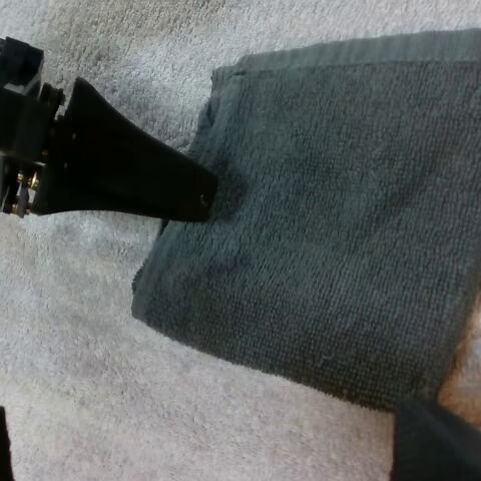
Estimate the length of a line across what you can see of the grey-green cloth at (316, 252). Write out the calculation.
Physical size ≈ 16.3 cm
Edge pixels: (277, 373), (388, 37)
Size in pixels = √((388 − 277)² + (373 − 37)²) = 354 px
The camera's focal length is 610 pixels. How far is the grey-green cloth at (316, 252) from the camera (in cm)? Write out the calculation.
Depth = focal length × physical size / size in pixels = 610 × 16.3 / 354 = 28.1 cm
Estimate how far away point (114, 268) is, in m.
0.347
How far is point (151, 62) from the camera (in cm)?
35.4
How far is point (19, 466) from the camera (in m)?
0.364
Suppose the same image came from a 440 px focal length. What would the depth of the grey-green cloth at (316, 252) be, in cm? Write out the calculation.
Depth = focal length × physical size / size in pixels = 440 × 16.3 / 354 = 20.3 cm
